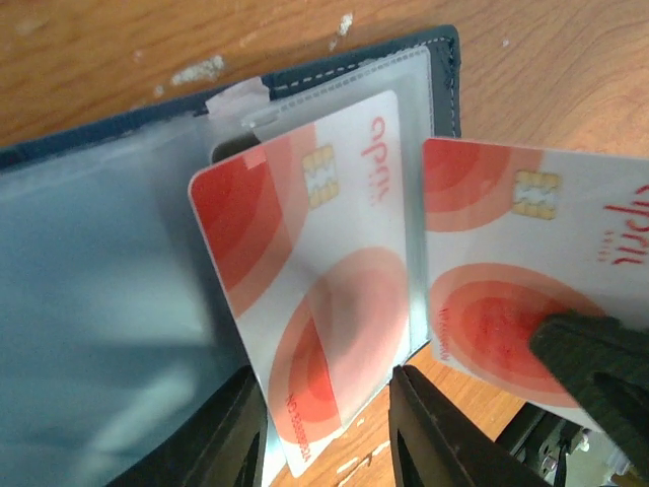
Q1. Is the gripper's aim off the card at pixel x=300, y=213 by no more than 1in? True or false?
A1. False.

